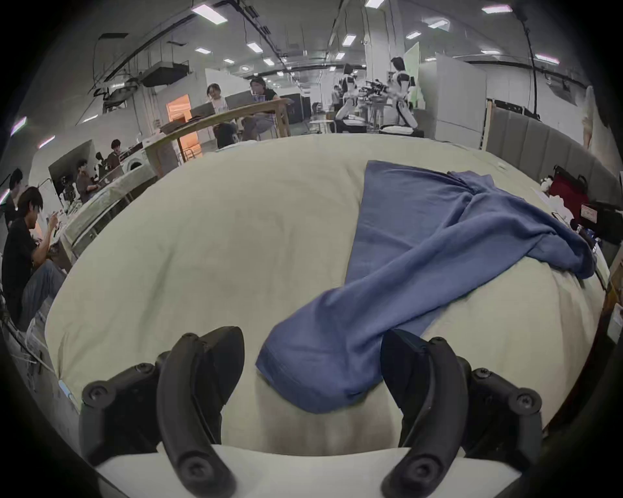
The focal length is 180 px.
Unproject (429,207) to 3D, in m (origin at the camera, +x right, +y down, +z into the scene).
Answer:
(0.181, -0.066, 0.244)

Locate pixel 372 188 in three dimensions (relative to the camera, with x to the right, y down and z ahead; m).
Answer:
(0.102, -0.103, 0.290)

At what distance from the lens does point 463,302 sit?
135 mm

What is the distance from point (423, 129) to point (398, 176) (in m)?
3.556

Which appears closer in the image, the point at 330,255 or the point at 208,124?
the point at 330,255

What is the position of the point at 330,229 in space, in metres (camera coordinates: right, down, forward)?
(0.023, -0.025, 0.226)

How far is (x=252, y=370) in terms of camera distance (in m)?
0.115

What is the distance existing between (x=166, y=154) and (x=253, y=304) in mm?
2744

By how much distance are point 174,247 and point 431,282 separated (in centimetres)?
33.3

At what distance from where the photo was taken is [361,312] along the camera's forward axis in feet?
0.438

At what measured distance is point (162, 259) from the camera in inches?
8.43

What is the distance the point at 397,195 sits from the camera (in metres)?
0.270

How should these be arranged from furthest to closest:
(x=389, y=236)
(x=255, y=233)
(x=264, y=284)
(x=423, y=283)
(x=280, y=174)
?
(x=280, y=174) → (x=255, y=233) → (x=389, y=236) → (x=264, y=284) → (x=423, y=283)

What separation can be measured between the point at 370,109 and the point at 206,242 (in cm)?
404.3

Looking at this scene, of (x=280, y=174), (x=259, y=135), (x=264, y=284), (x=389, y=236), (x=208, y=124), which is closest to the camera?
(x=264, y=284)

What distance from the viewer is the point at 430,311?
0.443ft

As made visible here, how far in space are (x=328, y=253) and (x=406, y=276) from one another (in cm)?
8.3

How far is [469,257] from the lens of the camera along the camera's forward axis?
15.0 cm

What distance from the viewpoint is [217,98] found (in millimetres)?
1765

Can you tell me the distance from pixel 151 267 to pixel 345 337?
10.78 inches

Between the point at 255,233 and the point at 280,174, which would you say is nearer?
the point at 255,233

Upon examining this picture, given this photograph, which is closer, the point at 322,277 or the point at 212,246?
the point at 322,277

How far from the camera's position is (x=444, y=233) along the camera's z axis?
160 millimetres
